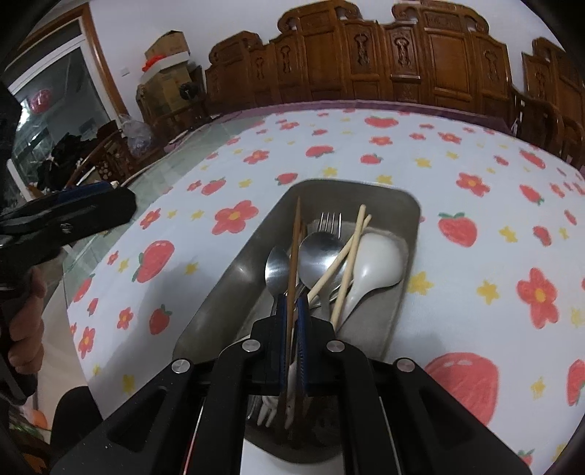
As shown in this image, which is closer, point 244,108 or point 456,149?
point 456,149

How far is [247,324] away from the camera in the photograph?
18.5cm

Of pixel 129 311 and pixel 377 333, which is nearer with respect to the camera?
pixel 377 333

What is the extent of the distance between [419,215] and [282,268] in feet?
0.384

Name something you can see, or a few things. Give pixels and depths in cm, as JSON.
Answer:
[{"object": "tray", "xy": [219, 292], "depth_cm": 15.5}]

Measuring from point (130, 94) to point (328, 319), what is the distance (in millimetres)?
2319

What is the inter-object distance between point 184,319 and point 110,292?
188 millimetres

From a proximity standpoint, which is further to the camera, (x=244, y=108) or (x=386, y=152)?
(x=244, y=108)

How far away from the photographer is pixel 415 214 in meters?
0.163

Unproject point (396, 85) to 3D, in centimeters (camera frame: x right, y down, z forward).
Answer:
(53.4, -81.4, 82.8)

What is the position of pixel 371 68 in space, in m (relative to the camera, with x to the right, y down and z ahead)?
(0.418, -0.925, 0.842)

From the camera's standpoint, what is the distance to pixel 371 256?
0.558 ft

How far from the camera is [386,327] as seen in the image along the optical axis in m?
0.154

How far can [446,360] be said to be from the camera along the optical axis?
12.1 centimetres

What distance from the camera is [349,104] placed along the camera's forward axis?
92.1cm

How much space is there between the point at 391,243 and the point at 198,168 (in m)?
0.464

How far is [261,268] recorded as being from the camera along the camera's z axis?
0.642 feet

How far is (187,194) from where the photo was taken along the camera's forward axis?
15.66 inches
